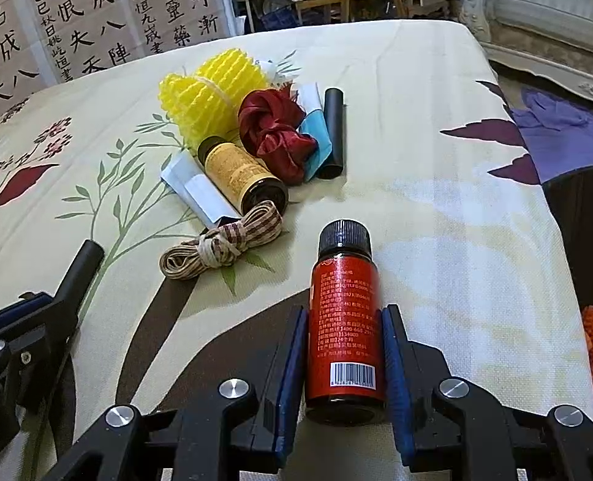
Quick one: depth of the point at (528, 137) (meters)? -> It's about 1.13 metres away.
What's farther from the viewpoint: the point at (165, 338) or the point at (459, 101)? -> The point at (459, 101), I'd say.
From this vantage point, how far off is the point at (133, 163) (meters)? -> I'd estimate 0.25 metres.
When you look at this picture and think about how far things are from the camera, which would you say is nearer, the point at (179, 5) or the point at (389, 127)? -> The point at (389, 127) is the nearer one.
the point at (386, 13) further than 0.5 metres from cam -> yep
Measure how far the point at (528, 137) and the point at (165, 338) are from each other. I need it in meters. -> ~1.37 metres
